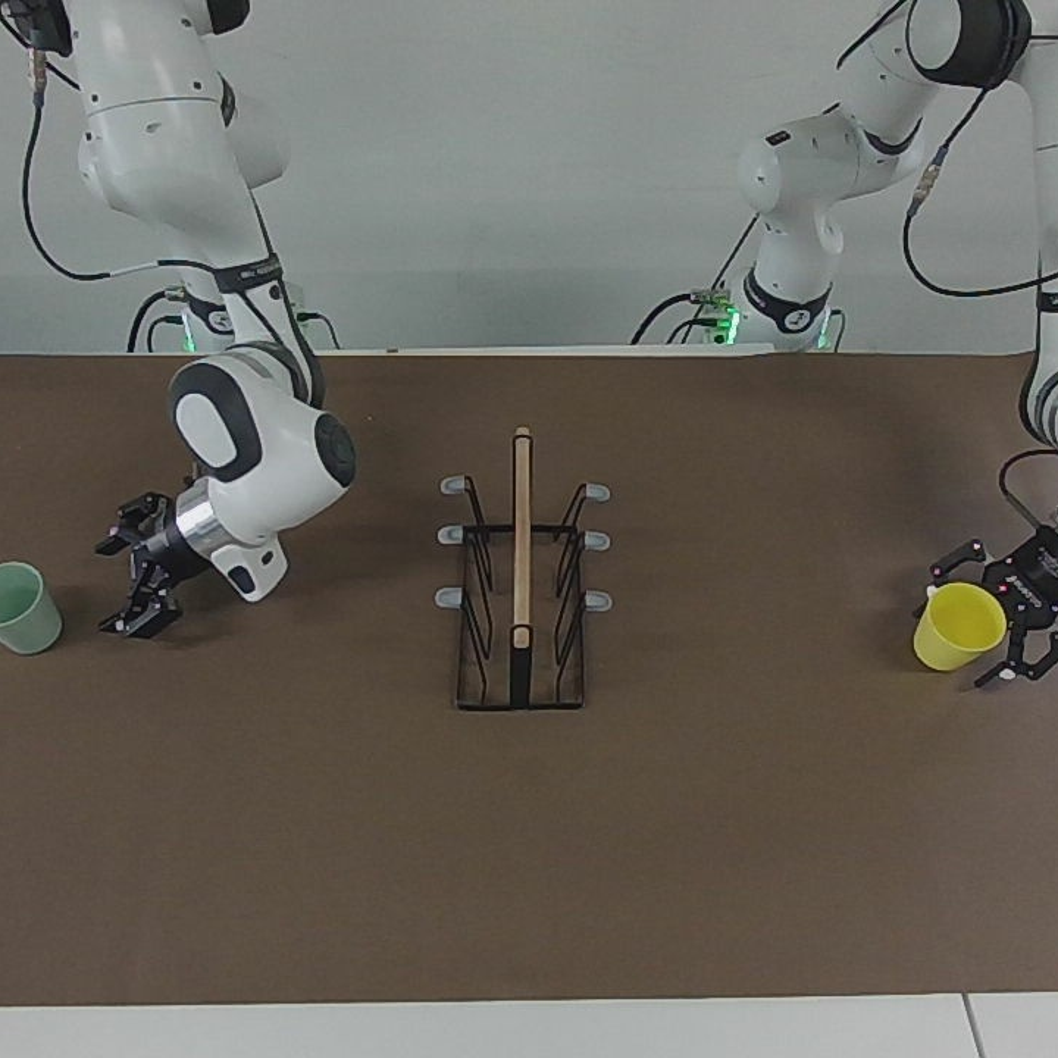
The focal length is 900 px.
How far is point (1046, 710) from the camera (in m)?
0.953
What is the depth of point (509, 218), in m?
1.799
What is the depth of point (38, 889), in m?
0.829
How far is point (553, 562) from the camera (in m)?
1.048
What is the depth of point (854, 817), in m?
0.882
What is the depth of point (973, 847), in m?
0.863
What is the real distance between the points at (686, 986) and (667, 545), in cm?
47.3
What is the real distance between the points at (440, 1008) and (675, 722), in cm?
35.3
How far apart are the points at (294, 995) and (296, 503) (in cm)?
43.3
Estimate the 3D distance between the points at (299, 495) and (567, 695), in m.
0.347
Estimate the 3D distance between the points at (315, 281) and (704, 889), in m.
1.494
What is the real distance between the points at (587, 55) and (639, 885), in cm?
133.7
